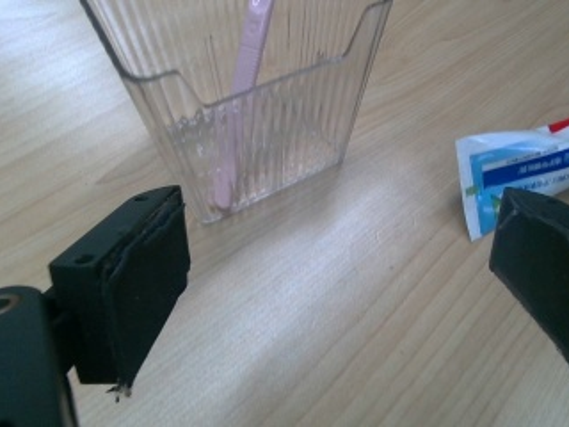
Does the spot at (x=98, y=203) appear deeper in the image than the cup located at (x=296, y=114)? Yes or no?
yes
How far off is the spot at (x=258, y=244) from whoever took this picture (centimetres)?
21.3 cm
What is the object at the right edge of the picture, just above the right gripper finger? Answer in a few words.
A tube, probably toothpaste
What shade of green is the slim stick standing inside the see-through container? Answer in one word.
Pink
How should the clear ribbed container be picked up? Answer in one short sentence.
Grip its sides gently and keep it upright so the stick inside doesn't fall out.
